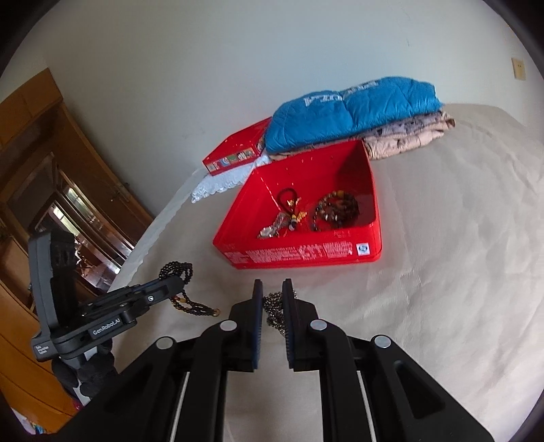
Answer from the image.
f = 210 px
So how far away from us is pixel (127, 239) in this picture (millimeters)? That's 1903 mm.
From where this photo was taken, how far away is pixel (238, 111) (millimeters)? Estimated at 759 mm.
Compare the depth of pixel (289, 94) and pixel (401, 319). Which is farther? Pixel (289, 94) is the more distant one.
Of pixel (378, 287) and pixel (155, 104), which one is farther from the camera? Probably pixel (155, 104).
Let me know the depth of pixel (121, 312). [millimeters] Depth: 117 mm.
